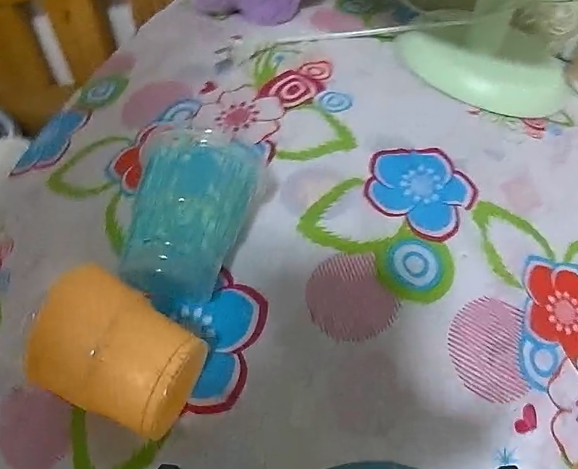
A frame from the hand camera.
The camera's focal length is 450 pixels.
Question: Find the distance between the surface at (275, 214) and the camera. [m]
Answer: 0.28 metres

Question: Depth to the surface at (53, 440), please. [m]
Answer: 0.21 metres

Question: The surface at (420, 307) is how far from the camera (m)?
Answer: 0.24 metres

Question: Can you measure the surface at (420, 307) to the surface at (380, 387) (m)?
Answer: 0.05 metres

